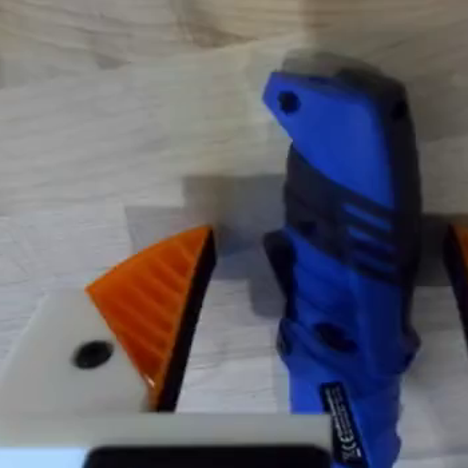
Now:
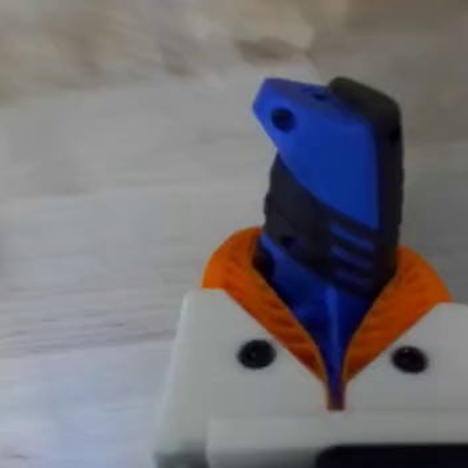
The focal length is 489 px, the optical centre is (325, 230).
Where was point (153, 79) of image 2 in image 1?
[78, 74]
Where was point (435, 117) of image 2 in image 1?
[448, 104]
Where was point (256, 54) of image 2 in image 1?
[207, 33]
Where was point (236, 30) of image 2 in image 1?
[177, 2]
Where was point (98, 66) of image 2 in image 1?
[5, 60]
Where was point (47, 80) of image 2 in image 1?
out of view
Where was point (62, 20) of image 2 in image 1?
out of view
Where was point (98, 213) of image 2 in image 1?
[36, 239]
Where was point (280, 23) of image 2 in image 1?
out of view
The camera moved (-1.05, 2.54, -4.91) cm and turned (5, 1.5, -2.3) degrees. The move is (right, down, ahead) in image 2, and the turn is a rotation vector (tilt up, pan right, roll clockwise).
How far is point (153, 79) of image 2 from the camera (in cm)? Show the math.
Match in image 1: (78, 74)
Lens distortion: small
Corrected for the turn = (78, 74) rotated by (-5, -1.5, 2.3) degrees = (74, 108)
Parallax in x = 74 - 153 = -79 px
Pixels from centre = 74 - 325 = -251 px
Depth = (focal length * move right - pixels from centre * move ahead) / parallax = (489 * (-1.05) - (-251) * (-4.91)) / (-79) = (-513.45 - 1232.41) / (-79) = -1745.86 / (-79) = 22.1 cm
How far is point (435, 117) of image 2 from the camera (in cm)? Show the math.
Match in image 1: (448, 104)
Lens distortion: small
Corrected for the turn = (448, 104) rotated by (-5, -1.5, 2.3) degrees = (436, 154)
Parallax in y = 154 - 117 = 37 px
Pixels from centre = 154 - 230 = -76 px
Depth = (focal length * move down - pixels from centre * move ahead) / parallax = (489 * 2.54 - (-76) * (-4.91)) / 37 = (1242.06 - 373.16) / 37 = 868.9 / 37 = 23.5 cm
